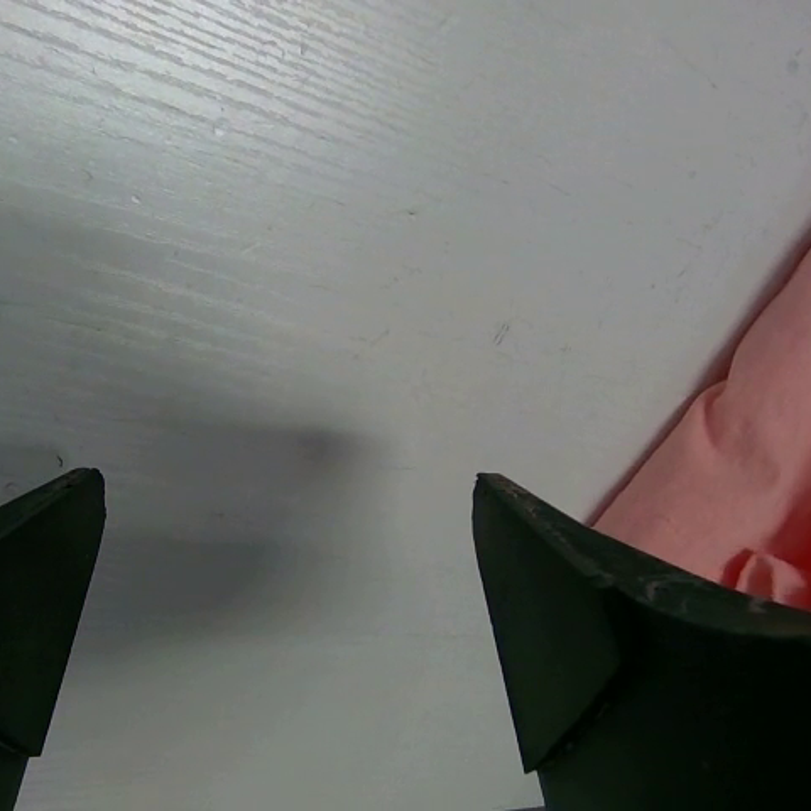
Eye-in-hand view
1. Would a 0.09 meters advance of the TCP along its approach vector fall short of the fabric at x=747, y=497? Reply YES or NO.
NO
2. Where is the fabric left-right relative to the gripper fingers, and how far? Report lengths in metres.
right 0.16 meters
